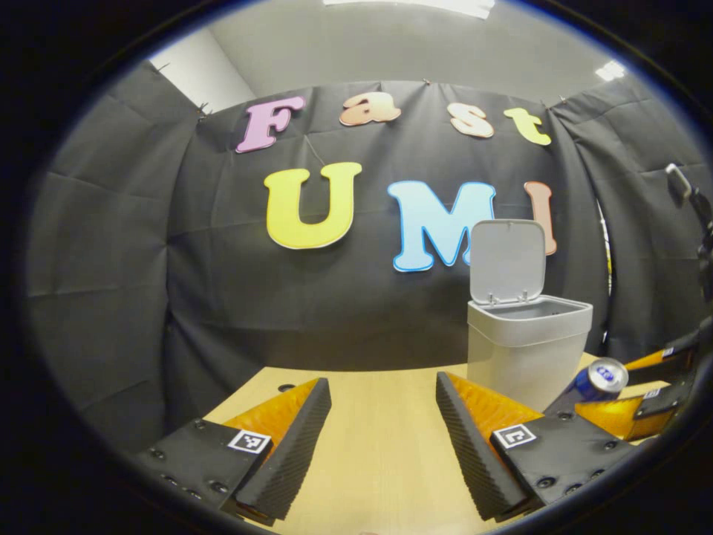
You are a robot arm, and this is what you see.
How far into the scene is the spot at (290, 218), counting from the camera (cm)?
80.0cm.
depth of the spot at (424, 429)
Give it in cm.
39.6cm.
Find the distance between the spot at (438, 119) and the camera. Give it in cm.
82.3cm.
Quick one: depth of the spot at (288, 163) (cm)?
83.6cm.
